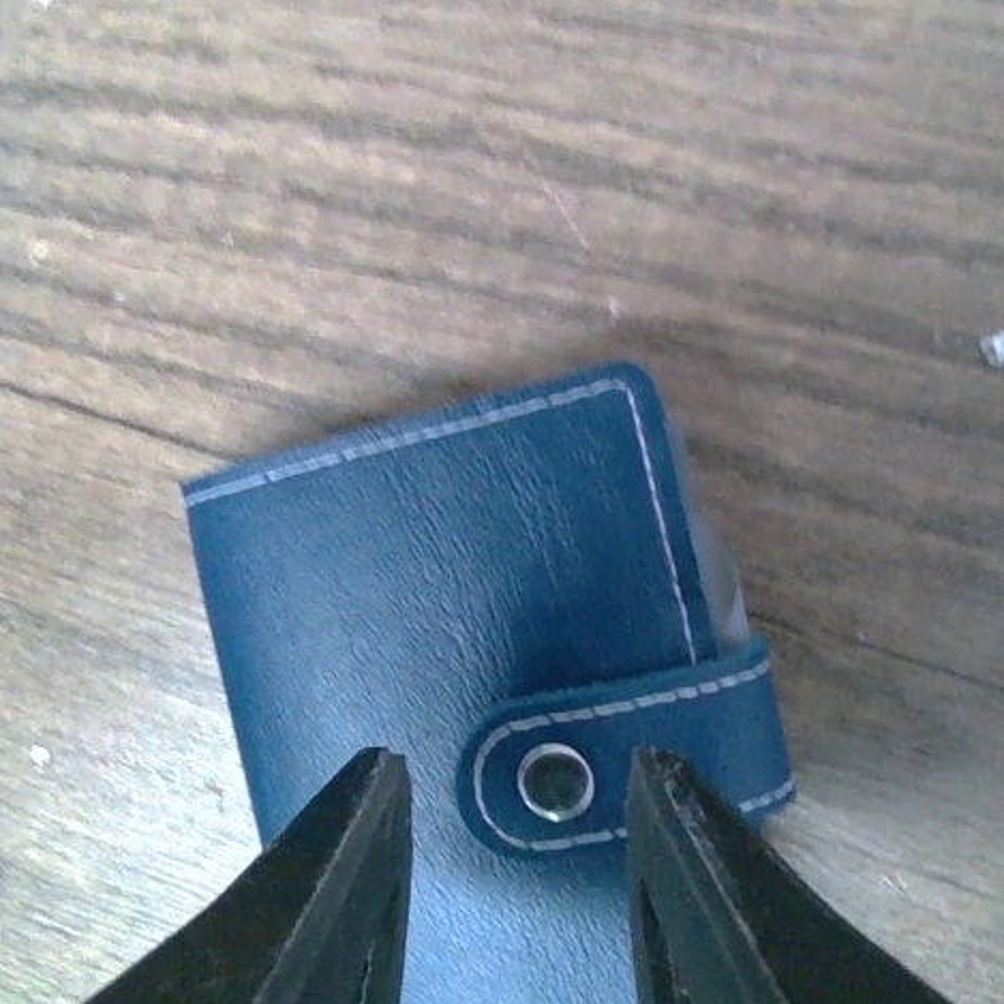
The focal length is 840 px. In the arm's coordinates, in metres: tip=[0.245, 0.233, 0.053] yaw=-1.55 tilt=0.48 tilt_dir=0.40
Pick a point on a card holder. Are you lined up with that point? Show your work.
Card holder: at (482, 589)
Where the gripper would land: (537, 764)
Gap right in the picture ≈ -0.009 m
Gap up in the picture ≈ 0.021 m
Picture right, in the arm's axes = (cos(yaw), sin(yaw)) = (cos(-1.55), sin(-1.55)) = (0.021, -1.000)
Picture up, in the arm's axes = (-sin(yaw), cos(yaw)) = (1.000, 0.021)
Move = gap right × picture right + gap up × picture up = -0.009 × (0.021, -1.000) + 0.021 × (1.000, 0.021) = (0.021, 0.009) m
Target = tip + move = (0.245, 0.233) + (0.021, 0.009) = (0.266, 0.242) m
Distance to move = √(0.021² + 0.009²) = 0.023 m
Lined up (within 0.02 m)? 0.023 ≥ 0.02, so no
